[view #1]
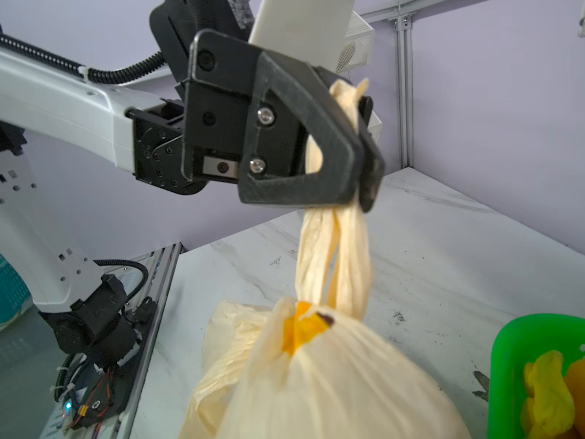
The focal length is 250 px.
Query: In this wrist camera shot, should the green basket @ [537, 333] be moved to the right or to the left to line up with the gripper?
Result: left
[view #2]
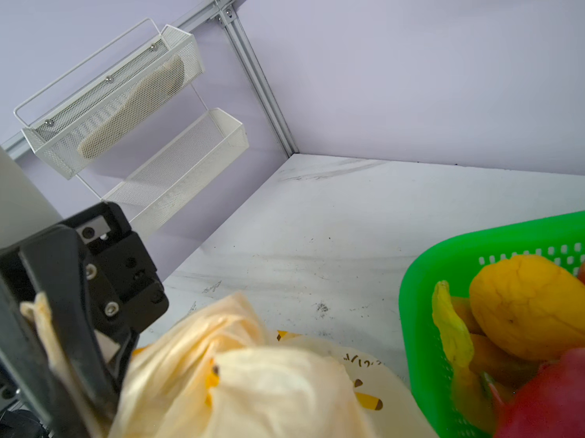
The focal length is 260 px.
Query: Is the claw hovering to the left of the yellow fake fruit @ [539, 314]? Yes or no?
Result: yes
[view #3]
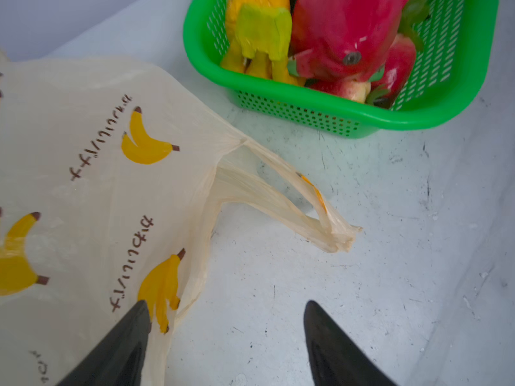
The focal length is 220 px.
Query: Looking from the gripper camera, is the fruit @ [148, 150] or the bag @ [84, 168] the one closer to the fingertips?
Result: the fruit
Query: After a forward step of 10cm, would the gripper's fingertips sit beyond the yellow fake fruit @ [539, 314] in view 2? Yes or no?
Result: yes
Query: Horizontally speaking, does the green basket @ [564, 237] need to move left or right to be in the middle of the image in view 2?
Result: left
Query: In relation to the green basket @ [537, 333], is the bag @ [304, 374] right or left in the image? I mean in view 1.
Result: left
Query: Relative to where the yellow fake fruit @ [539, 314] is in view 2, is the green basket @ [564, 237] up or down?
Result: up
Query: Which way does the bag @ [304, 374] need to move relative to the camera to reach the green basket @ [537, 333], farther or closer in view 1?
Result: farther
